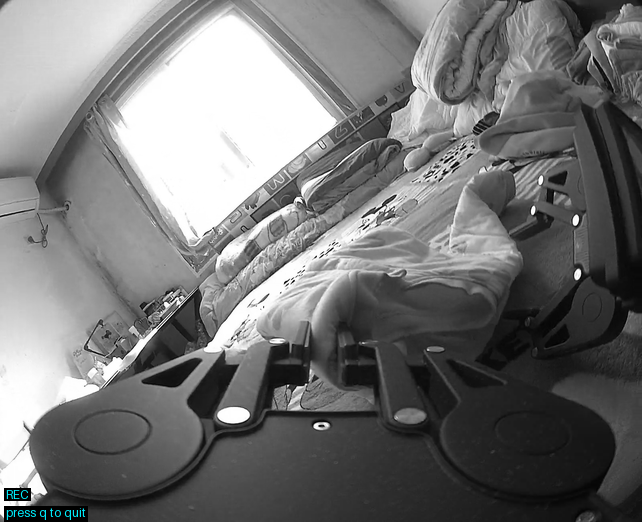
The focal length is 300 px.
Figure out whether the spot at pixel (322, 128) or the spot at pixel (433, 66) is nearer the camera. Looking at the spot at pixel (433, 66) and the spot at pixel (322, 128), the camera sits closer to the spot at pixel (433, 66).
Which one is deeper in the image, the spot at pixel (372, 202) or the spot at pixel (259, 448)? For the spot at pixel (259, 448) versus the spot at pixel (372, 202), the deeper object is the spot at pixel (372, 202).
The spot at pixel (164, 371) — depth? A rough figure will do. The distance from the camera to the spot at pixel (164, 371) comes out to 7 cm.
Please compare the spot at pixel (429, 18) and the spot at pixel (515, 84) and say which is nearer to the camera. Between the spot at pixel (515, 84) and the spot at pixel (429, 18), the nearer to the camera turns out to be the spot at pixel (515, 84).
